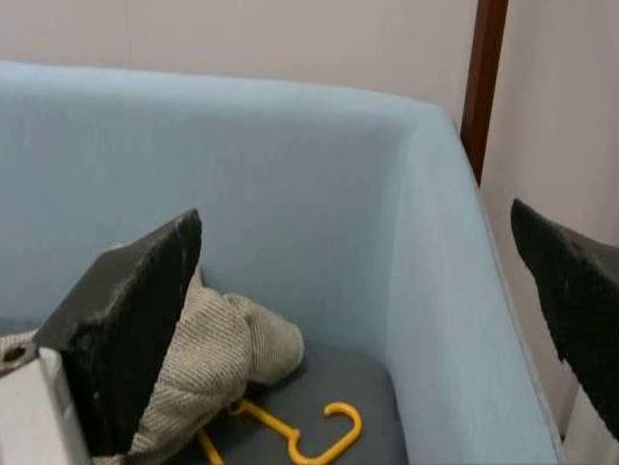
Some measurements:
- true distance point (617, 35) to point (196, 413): 33.3 in
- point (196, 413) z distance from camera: 17.6 in
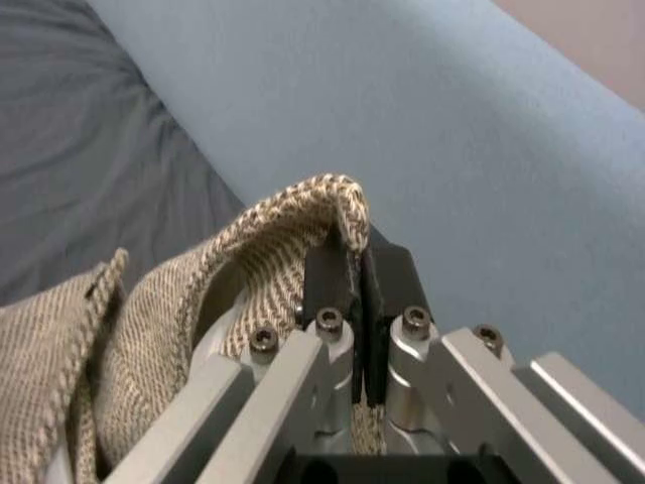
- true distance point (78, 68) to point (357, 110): 21.4 in
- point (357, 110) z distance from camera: 16.8 in
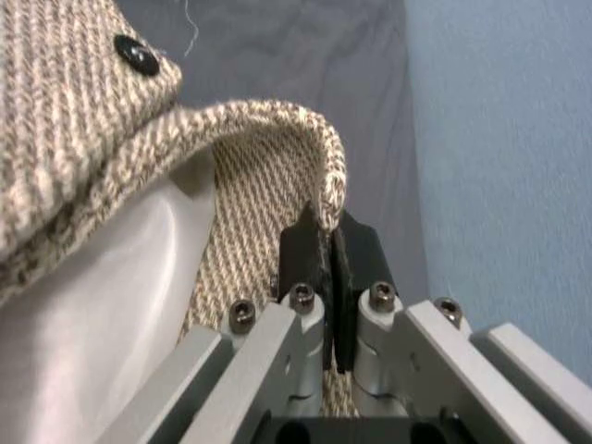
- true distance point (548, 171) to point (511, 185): 1.2 in
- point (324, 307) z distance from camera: 3.8 in
